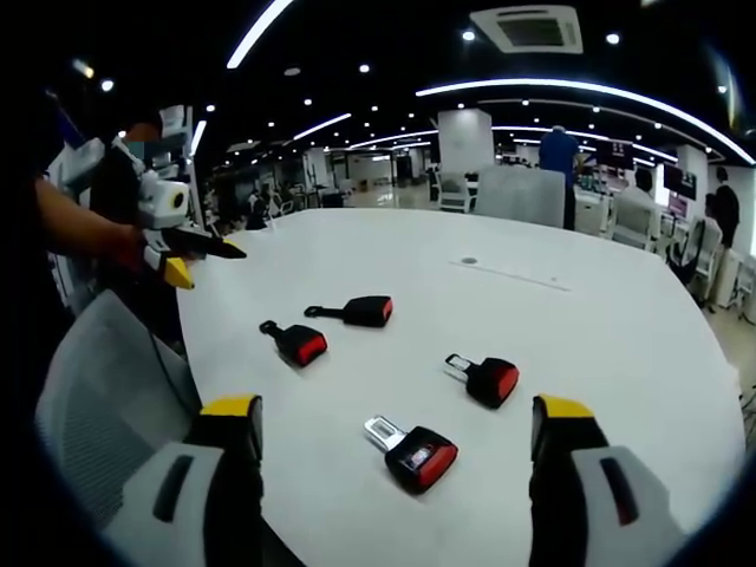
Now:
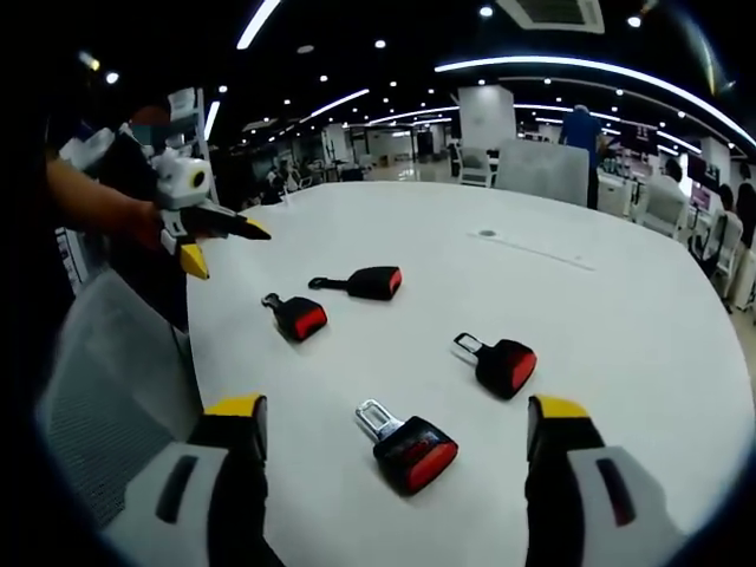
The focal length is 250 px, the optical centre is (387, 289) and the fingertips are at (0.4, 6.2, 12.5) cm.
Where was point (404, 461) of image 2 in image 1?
[412, 465]
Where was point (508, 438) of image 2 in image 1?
[500, 442]
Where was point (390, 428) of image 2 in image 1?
[396, 438]
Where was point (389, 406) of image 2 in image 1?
[393, 421]
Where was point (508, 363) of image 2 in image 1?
[494, 377]
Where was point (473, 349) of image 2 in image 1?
[462, 367]
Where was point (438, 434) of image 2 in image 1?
[440, 439]
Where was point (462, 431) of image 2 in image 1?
[459, 437]
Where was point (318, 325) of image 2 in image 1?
[319, 351]
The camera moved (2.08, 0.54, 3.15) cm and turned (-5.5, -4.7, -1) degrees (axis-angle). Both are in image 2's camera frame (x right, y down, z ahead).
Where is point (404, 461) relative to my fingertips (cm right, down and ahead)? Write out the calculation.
In image 1: (412, 465)
Lens distortion: too large to triangulate
Depth by eye ≈ 13.8 cm
Right of the camera ≈ 1.1 cm
Down from the camera ≈ 11.5 cm
Offset = (right, down, depth) − fingertips = (1.1, 11.5, 13.8) − (0.4, 6.2, 12.5) = (0.7, 5.3, 1.3) cm
Is that point where the fingertips would close? no
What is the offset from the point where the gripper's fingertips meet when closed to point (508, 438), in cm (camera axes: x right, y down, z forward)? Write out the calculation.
In image 1: (500, 442)
Lens distortion: too large to triangulate
Depth by eye ≈ 16.2 cm
Right of the camera ≈ 10.1 cm
Down from the camera ≈ 12.4 cm
Offset = (right, down, depth) − fingertips = (10.1, 12.4, 16.2) − (0.4, 6.2, 12.5) = (9.7, 6.2, 3.7) cm
Is that point where the fingertips would close? no
